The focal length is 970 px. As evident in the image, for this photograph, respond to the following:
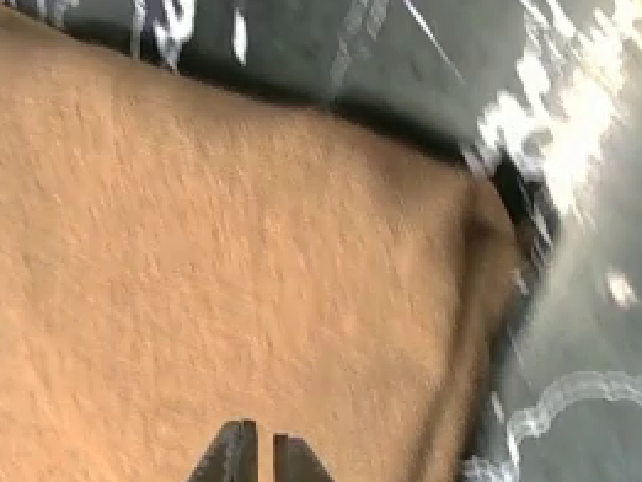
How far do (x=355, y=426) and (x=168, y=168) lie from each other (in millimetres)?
76

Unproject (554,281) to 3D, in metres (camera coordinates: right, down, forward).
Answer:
(0.045, 0.008, 0.190)

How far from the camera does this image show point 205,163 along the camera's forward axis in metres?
0.226

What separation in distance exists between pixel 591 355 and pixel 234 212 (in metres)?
0.087

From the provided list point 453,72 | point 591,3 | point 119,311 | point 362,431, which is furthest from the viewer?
point 119,311

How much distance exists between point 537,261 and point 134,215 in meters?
0.108

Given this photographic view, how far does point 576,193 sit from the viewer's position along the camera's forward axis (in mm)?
183

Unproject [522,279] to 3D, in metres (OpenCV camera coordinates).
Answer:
(0.040, 0.008, 0.194)

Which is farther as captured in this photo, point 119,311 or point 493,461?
point 119,311

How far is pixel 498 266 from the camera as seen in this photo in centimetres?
19.1

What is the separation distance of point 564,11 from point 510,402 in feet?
0.259

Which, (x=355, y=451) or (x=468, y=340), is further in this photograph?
(x=355, y=451)

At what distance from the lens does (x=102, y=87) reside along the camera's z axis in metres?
0.240

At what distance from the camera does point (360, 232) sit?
20.7cm

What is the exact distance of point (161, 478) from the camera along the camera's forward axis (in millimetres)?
278

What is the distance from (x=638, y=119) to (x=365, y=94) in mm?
59

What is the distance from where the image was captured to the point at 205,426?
25.7 centimetres

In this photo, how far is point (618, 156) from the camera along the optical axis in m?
0.176

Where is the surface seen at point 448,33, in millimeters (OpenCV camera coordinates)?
(25, -40, 192)

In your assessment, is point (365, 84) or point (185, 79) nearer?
point (365, 84)

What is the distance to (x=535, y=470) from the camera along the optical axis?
20.3 centimetres

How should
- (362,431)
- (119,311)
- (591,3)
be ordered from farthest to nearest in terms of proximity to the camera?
(119,311)
(362,431)
(591,3)

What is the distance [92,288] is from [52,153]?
4.0 cm
